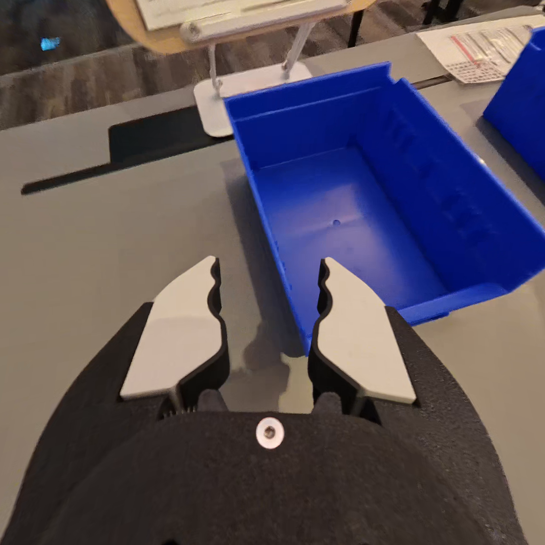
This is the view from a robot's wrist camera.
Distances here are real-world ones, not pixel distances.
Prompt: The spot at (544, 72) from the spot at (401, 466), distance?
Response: roughly 0.492 meters

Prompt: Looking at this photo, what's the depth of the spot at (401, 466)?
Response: roughly 0.045 meters

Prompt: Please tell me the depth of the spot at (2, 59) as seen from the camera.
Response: roughly 1.974 meters

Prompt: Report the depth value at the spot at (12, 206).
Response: roughly 0.346 meters

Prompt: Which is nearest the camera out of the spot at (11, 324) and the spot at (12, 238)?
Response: the spot at (11, 324)

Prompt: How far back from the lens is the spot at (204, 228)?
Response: roughly 0.318 meters

